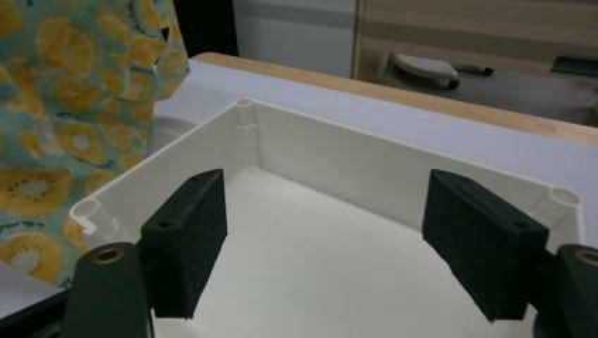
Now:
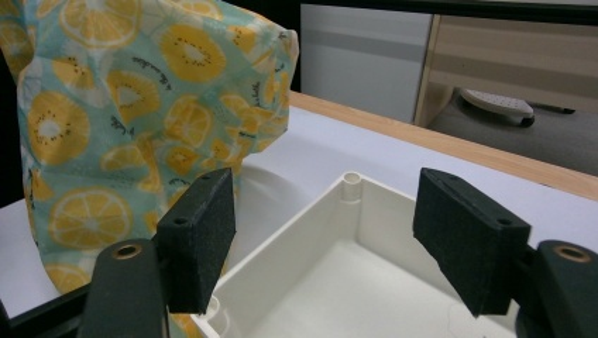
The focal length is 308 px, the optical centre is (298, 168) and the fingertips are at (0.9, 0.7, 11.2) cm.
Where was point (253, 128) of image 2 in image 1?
[146, 61]
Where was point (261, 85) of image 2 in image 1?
[135, 4]
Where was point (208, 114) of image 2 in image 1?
[88, 41]
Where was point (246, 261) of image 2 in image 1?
[130, 171]
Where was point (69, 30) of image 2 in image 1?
out of view
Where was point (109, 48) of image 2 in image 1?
out of view
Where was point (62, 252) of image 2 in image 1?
out of view
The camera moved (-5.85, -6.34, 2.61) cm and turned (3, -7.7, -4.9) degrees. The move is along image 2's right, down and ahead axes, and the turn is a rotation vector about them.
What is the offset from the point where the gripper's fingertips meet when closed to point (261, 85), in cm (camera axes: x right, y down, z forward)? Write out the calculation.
In image 1: (135, 4)
Lens distortion: small
Without the rotation = (135, 4) rotated by (-3, 7.7, 4.9) degrees = (201, 22)
Parallax in y = 22 − 85 = -63 px
Pixels from centre = 22 − 168 = -146 px
Depth = (focal length × move down − pixels from centre × move ahead) ÷ parallax = (308 × (-6.34) − (-146) × 2.61) ÷ (-63) = (-1952.72 − (-381.06)) ÷ (-63) = -1571.66 ÷ (-63) = 24.9 cm
Right of the camera = (x − centre x) × depth ÷ focal length = (261 − 298) × 24.9 ÷ 308 = -3.0 cm
Down from the camera = (y − centre y) × depth ÷ focal length = (85 − 168) × 24.9 ÷ 308 = -6.7 cm
Offset = (right, down, depth) − fingertips = (-3.0, -6.7, 24.9) − (0.9, 0.7, 11.2) = (-3.9, -7.4, 13.7) cm
Would the fingertips close on that exact spot? no
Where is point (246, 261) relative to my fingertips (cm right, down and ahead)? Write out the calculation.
In image 1: (130, 171)
Lens distortion: small
Without the rotation = (130, 171) rotated by (-3, 7.7, 4.9) degrees = (180, 175)
Parallax in y = 175 − 261 = -86 px
Pixels from centre = 175 − 168 = 7 px
Depth = (focal length × move down − pixels from centre × move ahead) ÷ parallax = (308 × (-6.34) − 7 × 2.61) ÷ (-86) = (-1952.72 − 18.27) ÷ (-86) = -1970.99 ÷ (-86) = 22.9 cm
Right of the camera = (x − centre x) × depth ÷ focal length = (246 − 298) × 22.9 ÷ 308 = -3.9 cm
Down from the camera = (y − centre y) × depth ÷ focal length = (261 − 168) × 22.9 ÷ 308 = 6.9 cm
Offset = (right, down, depth) − fingertips = (-3.9, 6.9, 22.9) − (0.9, 0.7, 11.2) = (-4.8, 6.2, 11.7) cm
Would the fingertips close on that exact spot? no
